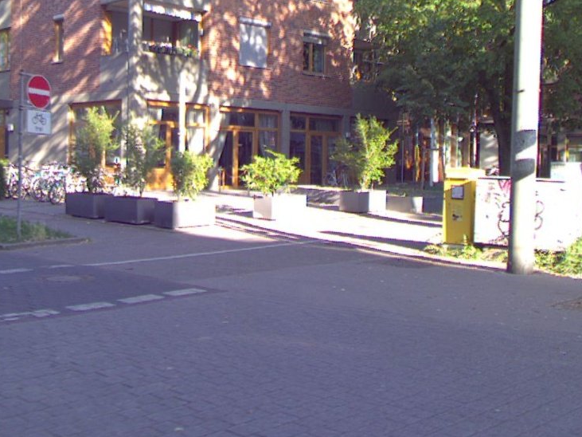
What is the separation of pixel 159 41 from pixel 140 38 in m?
1.08

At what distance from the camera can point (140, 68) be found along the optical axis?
26.1 m

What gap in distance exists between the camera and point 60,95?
94.6ft

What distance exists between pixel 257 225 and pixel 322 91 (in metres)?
17.5

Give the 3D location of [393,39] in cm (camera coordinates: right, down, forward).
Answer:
(400, -683, 3194)

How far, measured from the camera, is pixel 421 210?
71.1ft

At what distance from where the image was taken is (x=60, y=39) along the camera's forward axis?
2940cm

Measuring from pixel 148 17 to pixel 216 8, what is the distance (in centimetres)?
254

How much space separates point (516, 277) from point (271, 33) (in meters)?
22.2

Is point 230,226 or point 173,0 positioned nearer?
point 230,226

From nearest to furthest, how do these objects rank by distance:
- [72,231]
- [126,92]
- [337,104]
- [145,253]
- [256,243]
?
[145,253]
[256,243]
[72,231]
[126,92]
[337,104]

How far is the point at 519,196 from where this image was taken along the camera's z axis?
11.2 meters

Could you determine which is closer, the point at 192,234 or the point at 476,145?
the point at 192,234

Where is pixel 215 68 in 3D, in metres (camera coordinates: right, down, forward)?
(-2.79, -5.32, 28.77)

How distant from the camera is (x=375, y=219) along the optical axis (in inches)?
744

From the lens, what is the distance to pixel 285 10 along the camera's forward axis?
103ft

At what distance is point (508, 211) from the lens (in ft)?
41.9

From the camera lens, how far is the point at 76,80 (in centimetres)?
2815

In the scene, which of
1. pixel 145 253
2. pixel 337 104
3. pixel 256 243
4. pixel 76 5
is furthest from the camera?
pixel 337 104

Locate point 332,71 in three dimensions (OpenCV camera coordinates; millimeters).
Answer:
(1702, -6026, 33945)

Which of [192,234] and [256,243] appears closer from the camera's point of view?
[256,243]

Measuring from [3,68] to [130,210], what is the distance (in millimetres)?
18011

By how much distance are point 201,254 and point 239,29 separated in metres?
18.7
